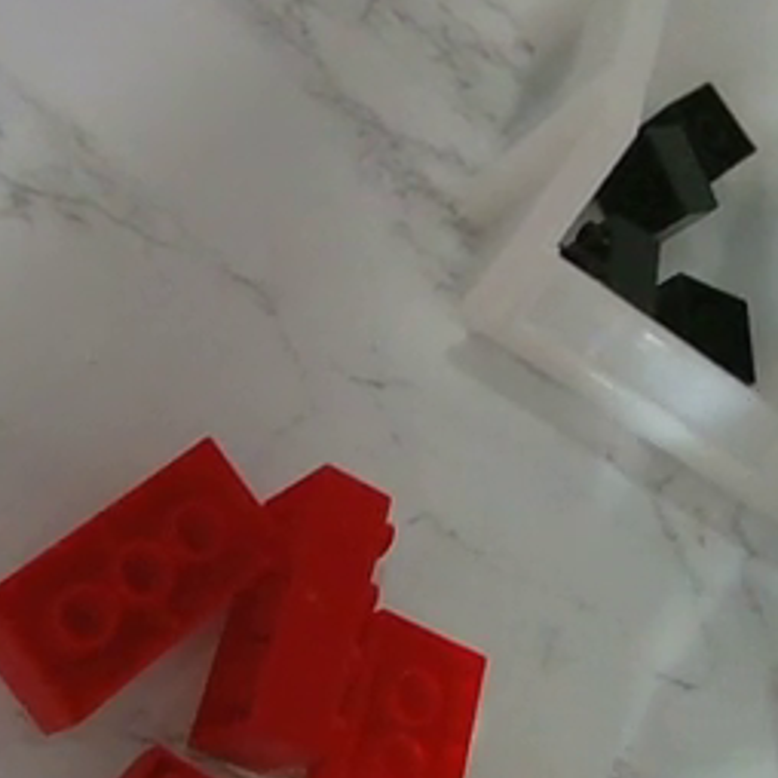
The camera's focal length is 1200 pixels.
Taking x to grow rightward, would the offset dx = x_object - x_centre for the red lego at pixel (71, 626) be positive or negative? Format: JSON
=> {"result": "negative"}
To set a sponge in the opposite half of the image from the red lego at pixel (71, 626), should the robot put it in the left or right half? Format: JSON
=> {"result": "right"}
